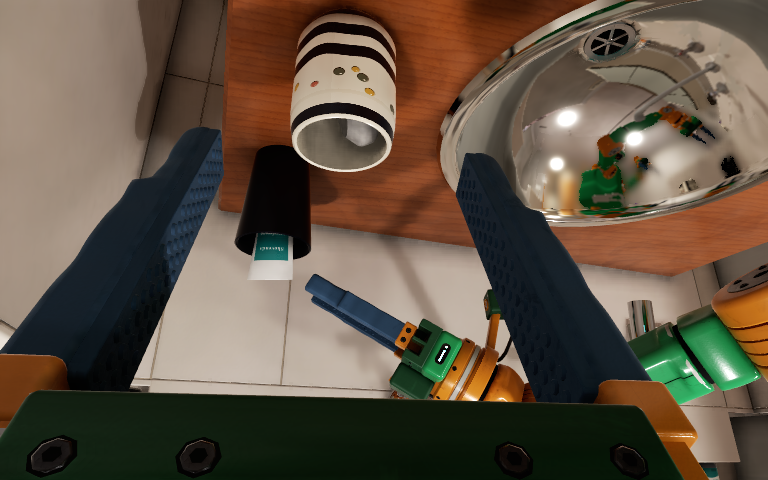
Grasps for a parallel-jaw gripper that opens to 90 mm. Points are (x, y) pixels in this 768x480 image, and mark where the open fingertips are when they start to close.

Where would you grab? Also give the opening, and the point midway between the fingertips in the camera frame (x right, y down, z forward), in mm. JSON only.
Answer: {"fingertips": [[281, 106], [404, 116]], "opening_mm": 90, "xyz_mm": [-30, -94, 356]}

